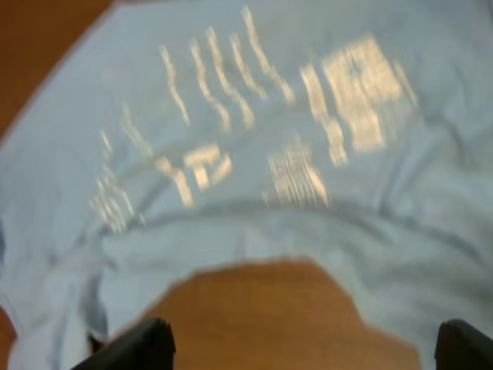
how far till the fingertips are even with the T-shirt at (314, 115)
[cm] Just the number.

26

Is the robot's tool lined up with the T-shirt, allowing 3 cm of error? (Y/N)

Y

